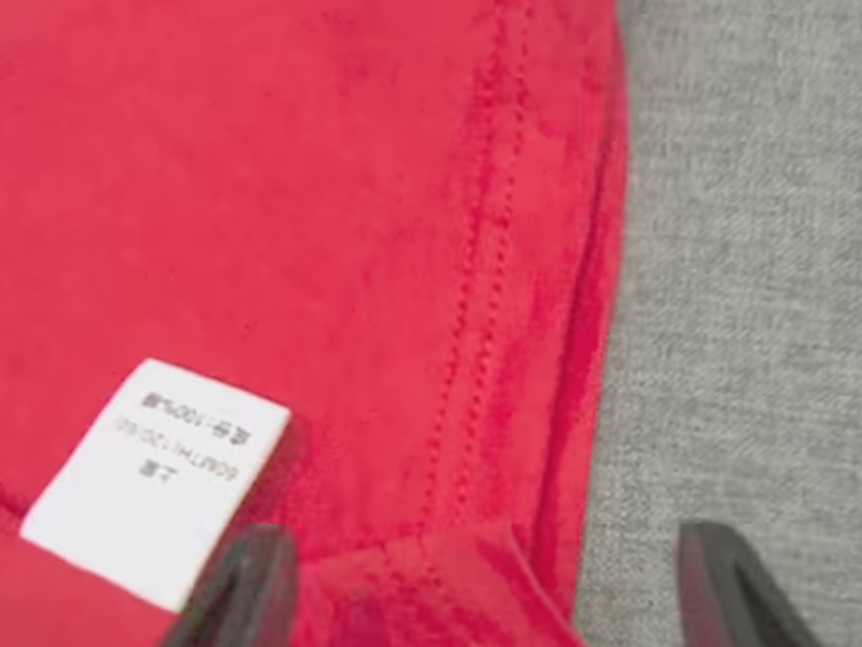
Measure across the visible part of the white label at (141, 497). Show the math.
Actual size ≈ 3.2 cm
Opposite edges: (96, 575), (213, 378)
Size in pixels = √((213 − 96)² + (575 − 378)²) = 229 px
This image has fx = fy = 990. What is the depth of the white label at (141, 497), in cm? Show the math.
Depth = focal length × actual size / size in pixels = 990 × 3.2 / 229 = 13.8 cm
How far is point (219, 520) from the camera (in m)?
0.13
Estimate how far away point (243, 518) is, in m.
0.14
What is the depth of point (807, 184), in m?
0.14
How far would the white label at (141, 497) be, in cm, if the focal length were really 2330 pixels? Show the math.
Depth = focal length × actual size / size in pixels = 2330 × 3.2 / 229 = 32.6 cm
